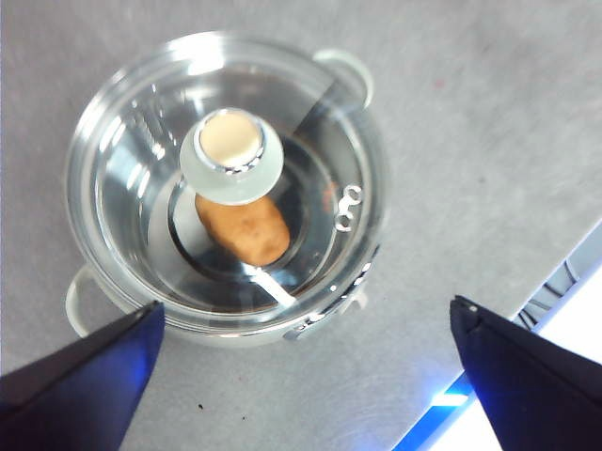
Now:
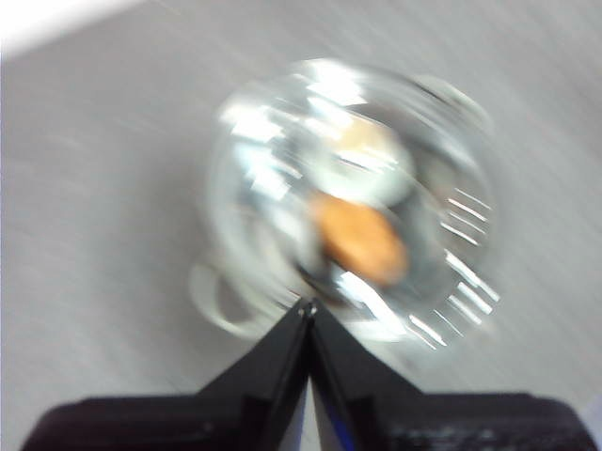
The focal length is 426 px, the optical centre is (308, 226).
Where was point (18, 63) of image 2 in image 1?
out of view
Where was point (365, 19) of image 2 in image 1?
out of view
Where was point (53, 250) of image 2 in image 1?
out of view
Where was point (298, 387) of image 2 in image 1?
on the gripper
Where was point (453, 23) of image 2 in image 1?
out of view
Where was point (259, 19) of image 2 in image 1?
out of view
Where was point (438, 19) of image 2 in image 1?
out of view
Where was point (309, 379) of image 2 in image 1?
on the gripper
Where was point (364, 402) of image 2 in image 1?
on the gripper
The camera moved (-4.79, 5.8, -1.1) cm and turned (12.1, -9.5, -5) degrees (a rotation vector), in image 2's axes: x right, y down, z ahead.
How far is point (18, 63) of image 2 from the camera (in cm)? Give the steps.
Same point in image 1: out of view, so can't triangulate
Depth ≈ 62.8 cm
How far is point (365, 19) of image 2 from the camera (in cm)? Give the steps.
Same point in image 1: out of view, so can't triangulate
Depth ≈ 64.5 cm
